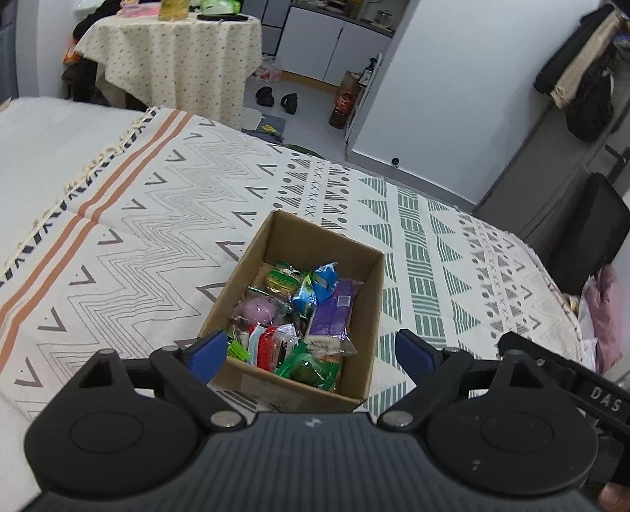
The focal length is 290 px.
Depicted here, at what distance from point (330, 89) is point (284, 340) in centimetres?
262.2

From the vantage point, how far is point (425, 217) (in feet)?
2.108

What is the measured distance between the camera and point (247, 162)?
58.9 centimetres

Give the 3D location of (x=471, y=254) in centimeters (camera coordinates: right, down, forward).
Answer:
(36.8, -1.9, 60.4)

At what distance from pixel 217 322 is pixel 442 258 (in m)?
0.473

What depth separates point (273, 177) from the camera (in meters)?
0.584

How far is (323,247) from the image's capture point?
1.250 feet

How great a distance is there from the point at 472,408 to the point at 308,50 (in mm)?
2792

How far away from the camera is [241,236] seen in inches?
17.82

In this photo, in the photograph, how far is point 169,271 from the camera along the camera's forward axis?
36.9 cm

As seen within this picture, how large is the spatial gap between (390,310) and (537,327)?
1.355 feet

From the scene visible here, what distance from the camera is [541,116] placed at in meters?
1.135

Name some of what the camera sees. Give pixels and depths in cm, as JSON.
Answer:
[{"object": "blue packet", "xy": [324, 275], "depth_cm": 36.3}, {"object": "open brown cardboard box", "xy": [315, 299], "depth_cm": 35.6}, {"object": "purple packet", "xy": [333, 315], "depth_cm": 33.3}, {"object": "green packet", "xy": [310, 364], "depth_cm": 27.2}]

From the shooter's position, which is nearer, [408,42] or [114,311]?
[114,311]

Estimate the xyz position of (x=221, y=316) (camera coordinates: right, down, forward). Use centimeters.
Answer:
(-8.8, 5.2, 27.4)

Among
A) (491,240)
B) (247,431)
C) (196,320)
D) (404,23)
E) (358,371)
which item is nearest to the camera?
(247,431)

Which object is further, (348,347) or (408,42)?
(408,42)

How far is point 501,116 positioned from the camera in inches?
48.48
